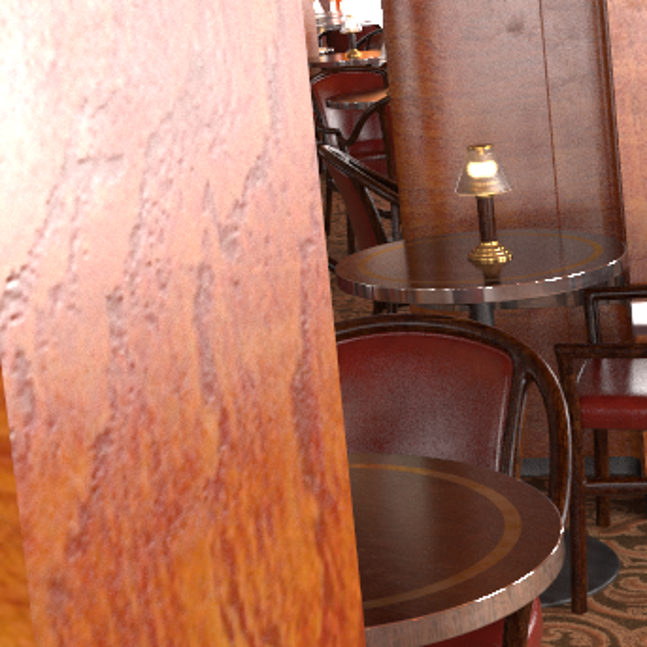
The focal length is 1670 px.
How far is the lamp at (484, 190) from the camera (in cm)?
372.1
